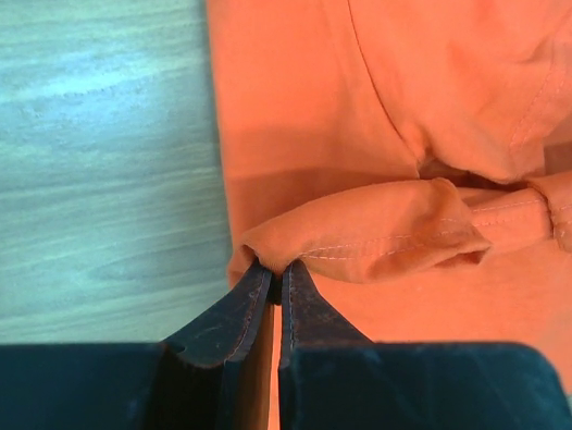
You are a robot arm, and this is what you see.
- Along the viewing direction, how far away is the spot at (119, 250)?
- 19.8 centimetres
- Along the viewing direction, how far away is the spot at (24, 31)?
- 16.2 centimetres
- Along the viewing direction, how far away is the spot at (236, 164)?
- 18.5 centimetres
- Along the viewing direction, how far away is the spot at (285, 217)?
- 16.4 centimetres
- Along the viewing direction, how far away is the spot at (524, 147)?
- 20.5 centimetres
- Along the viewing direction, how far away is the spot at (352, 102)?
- 18.6 centimetres
